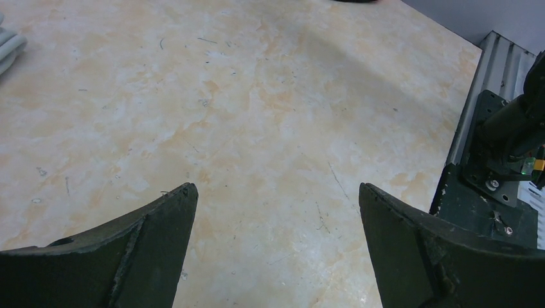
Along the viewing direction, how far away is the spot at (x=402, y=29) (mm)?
Along the camera's viewing axis, the spot at (x=402, y=29) is 482 millimetres out.
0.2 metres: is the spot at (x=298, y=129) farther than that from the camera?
Yes.
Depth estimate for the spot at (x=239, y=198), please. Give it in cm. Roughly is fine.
The camera sees the spot at (x=239, y=198) at a depth of 26 centimetres.
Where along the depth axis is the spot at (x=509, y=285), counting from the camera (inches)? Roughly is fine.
The spot at (x=509, y=285) has a depth from the camera of 2 inches.
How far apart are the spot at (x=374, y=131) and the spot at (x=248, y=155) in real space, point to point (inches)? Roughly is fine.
The segment joining the spot at (x=374, y=131) and the spot at (x=248, y=155) has a length of 6 inches.
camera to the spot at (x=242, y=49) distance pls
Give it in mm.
The spot at (x=242, y=49) lies at roughly 358 millimetres from the camera.
